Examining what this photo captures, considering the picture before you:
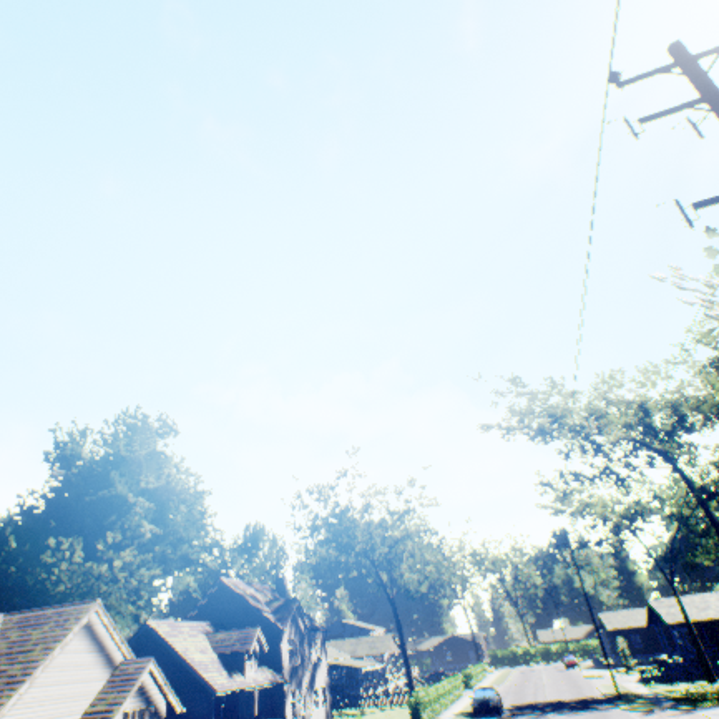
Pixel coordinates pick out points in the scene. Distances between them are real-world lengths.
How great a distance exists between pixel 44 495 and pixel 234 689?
57.9 meters

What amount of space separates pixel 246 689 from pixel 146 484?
40.4m

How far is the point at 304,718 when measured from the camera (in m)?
42.0

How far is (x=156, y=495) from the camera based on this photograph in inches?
2809

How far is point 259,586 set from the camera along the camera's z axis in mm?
50057

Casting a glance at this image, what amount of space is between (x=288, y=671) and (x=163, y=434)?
134ft

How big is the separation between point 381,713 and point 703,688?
25.0m

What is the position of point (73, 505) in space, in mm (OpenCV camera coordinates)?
(-38982, 19798, 68004)

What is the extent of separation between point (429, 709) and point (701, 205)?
42.3 meters

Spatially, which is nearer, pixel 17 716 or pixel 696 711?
pixel 17 716

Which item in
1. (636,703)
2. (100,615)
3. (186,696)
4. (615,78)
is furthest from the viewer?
(636,703)

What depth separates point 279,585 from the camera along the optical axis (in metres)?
53.4

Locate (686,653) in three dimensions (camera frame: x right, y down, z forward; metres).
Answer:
(29.49, 27.13, 53.41)

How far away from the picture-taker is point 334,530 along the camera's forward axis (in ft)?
186

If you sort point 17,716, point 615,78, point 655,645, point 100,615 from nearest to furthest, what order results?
1. point 615,78
2. point 17,716
3. point 100,615
4. point 655,645

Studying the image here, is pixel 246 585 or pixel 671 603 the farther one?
pixel 671 603

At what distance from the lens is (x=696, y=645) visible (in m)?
48.0

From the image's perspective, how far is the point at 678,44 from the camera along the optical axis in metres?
8.62

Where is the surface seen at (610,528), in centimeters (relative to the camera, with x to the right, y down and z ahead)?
(2303, 1601, 5360)

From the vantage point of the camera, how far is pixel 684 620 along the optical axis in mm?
49052

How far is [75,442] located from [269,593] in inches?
1664

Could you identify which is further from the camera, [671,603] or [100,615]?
[671,603]

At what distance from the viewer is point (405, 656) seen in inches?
2131
